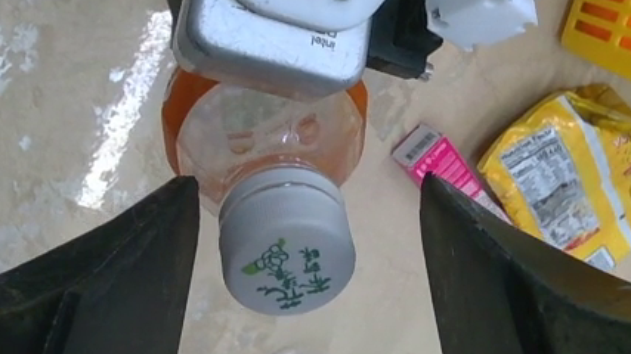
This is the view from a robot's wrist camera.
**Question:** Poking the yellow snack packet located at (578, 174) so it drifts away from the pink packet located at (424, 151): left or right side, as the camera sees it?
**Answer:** left

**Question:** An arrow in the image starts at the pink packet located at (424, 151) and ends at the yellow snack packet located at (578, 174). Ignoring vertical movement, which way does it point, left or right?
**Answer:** right

